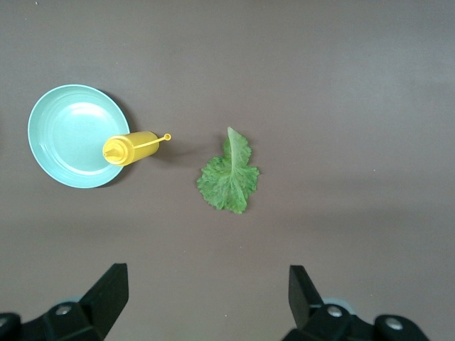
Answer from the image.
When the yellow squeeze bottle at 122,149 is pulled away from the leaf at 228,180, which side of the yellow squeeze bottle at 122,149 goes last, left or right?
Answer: Right.
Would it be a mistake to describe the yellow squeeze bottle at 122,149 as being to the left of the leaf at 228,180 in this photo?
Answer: No.
